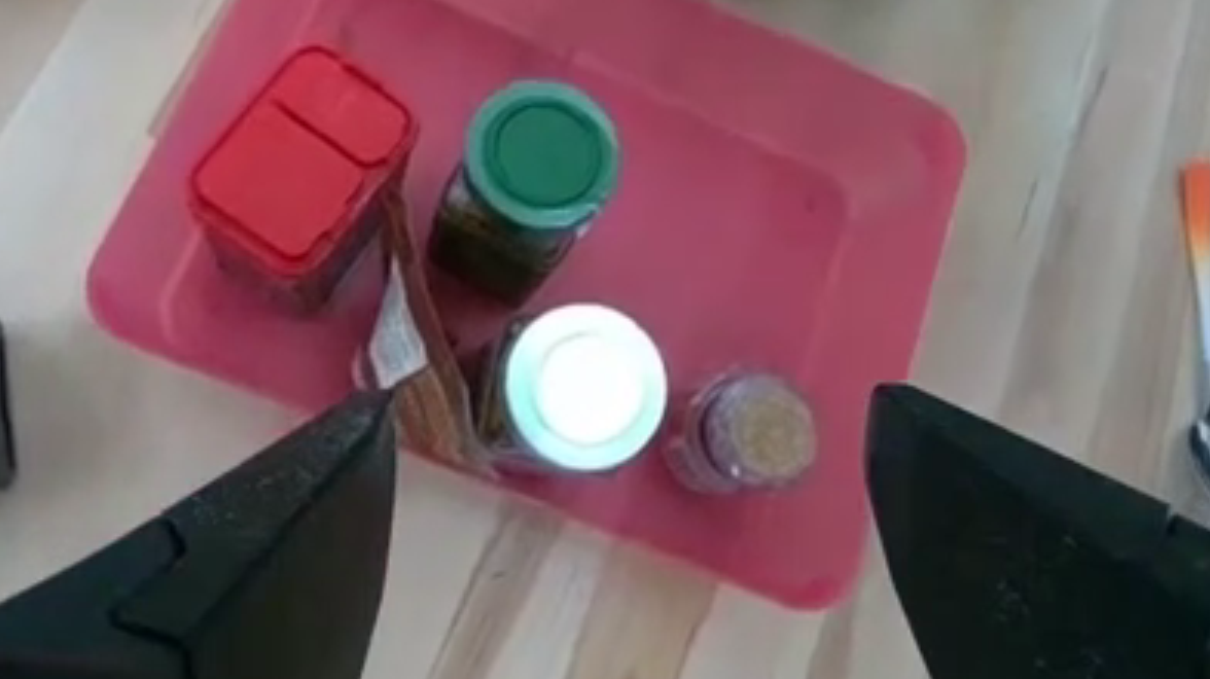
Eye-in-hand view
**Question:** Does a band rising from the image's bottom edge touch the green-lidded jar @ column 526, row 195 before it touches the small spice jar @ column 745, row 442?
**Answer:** no

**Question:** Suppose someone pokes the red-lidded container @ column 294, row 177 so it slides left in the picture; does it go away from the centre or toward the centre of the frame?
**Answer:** away from the centre

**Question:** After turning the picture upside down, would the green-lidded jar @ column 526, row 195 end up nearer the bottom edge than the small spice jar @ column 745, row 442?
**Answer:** yes

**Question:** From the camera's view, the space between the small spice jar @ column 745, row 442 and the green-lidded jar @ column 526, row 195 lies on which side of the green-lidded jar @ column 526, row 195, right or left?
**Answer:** right

